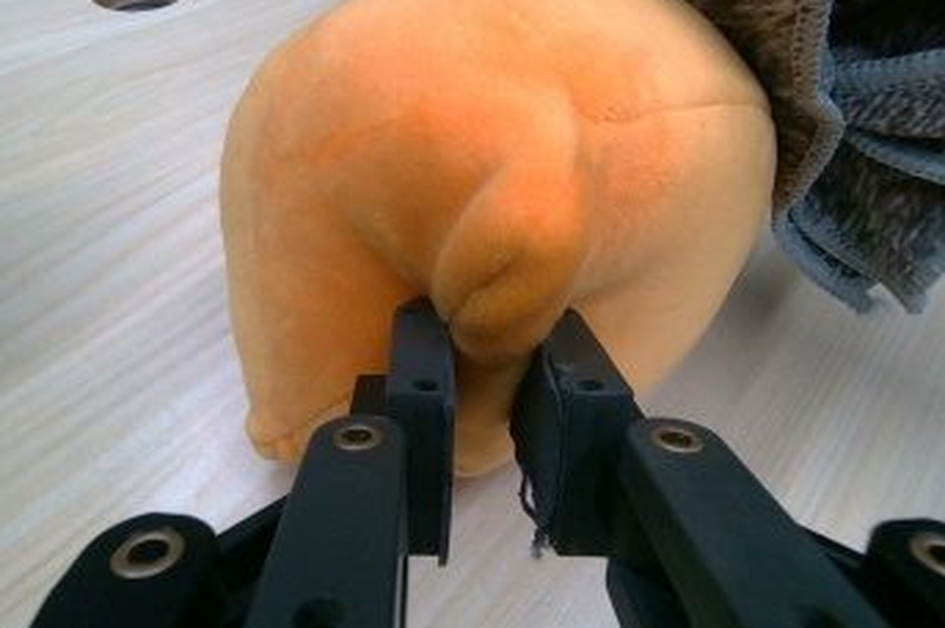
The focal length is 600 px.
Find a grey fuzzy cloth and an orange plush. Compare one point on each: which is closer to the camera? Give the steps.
Grey fuzzy cloth: at (883, 61), depth ~ 13.7 cm
Orange plush: at (500, 152), depth ~ 8.0 cm
Comparison: 8.0 < 13.7
Closer to the camera: orange plush
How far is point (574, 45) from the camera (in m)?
0.086
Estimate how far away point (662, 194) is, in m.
0.091
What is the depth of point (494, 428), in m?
0.105
